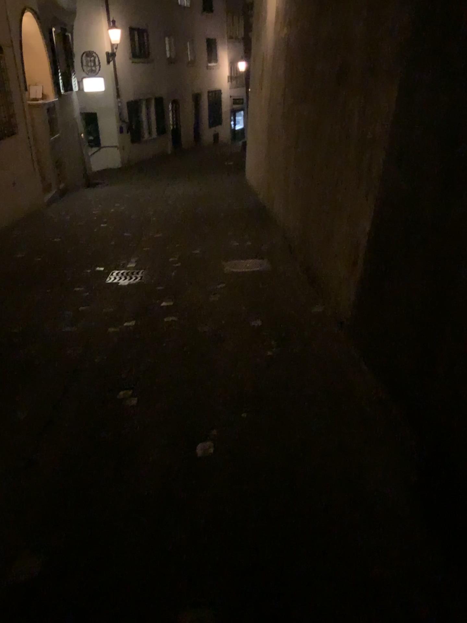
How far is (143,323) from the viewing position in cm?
393

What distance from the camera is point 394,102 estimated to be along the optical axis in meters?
2.36

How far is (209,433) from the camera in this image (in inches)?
96.1

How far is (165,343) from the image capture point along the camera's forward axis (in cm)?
355

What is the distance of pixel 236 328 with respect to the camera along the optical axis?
12.2 ft

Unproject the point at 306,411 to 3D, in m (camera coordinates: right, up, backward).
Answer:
(0.37, -0.53, -2.58)

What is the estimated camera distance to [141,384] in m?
2.98

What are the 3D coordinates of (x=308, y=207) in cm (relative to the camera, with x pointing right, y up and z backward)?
(69, 89, -468)

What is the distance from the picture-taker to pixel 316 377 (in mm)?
2920

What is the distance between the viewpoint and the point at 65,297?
460 centimetres

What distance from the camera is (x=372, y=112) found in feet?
9.15

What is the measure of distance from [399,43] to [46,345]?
2815 mm

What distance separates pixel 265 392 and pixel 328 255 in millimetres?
1532

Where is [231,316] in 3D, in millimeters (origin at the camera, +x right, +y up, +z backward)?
(-11, -90, -3977)
